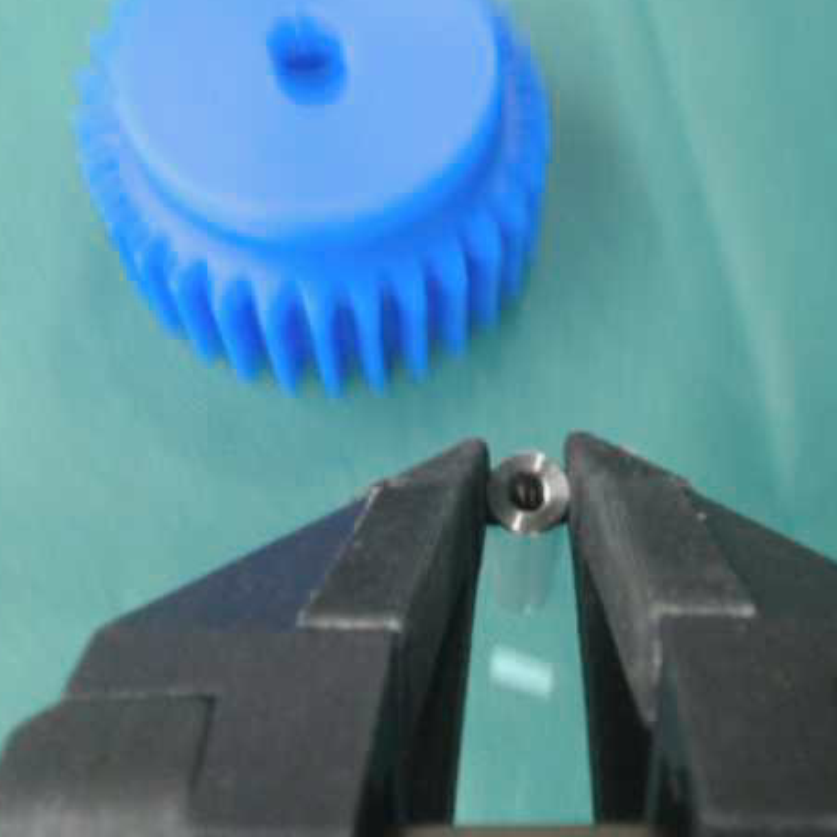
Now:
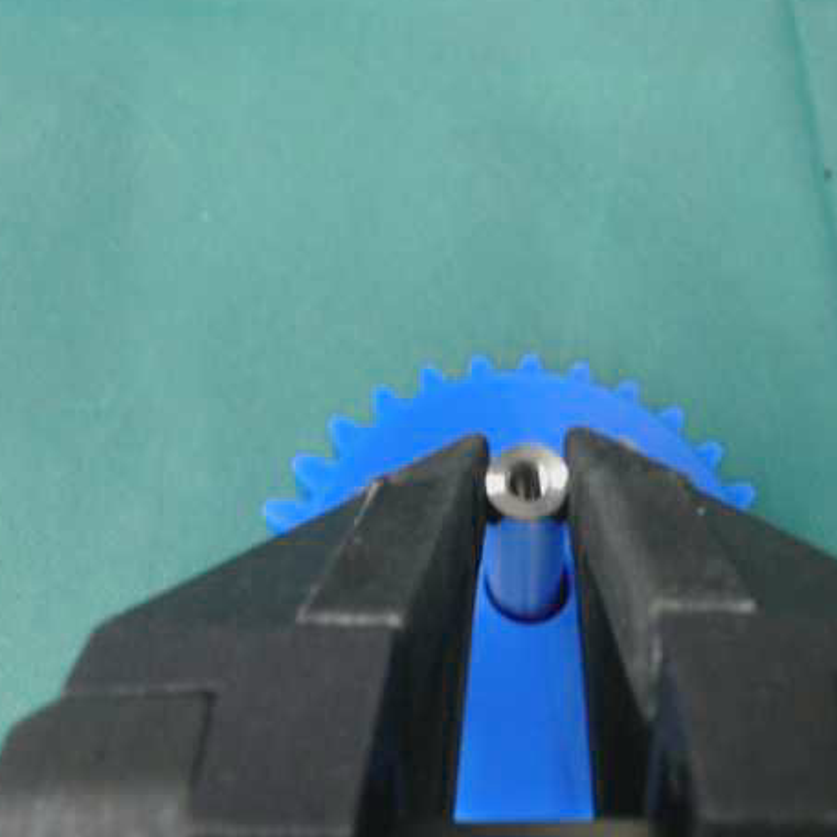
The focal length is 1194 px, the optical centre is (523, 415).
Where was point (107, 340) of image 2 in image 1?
out of view
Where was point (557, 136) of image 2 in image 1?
out of view
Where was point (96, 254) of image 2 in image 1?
out of view
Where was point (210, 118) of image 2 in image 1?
out of view
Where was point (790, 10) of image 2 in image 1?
out of view
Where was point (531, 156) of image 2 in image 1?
out of view
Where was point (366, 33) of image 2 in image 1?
out of view
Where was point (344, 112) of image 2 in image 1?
out of view
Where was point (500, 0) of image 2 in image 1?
out of view
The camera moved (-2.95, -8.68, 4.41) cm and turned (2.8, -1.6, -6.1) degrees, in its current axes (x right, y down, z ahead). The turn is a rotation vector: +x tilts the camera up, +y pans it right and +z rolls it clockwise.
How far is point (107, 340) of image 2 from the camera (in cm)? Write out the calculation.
Match in image 1: out of view, so can't triangulate
Depth ≈ 20.8 cm
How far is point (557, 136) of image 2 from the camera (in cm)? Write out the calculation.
Match in image 1: out of view, so can't triangulate
Depth ≈ 22.8 cm
